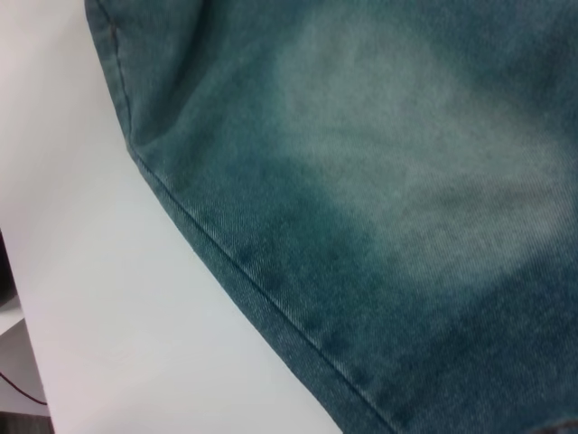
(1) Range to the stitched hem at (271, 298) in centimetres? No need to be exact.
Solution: 27 cm
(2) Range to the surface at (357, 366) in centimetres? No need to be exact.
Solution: 24 cm
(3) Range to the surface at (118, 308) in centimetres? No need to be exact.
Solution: 31 cm
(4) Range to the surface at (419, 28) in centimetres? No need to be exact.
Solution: 29 cm
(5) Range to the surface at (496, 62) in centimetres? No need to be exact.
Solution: 26 cm
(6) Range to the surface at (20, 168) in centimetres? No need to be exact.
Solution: 40 cm
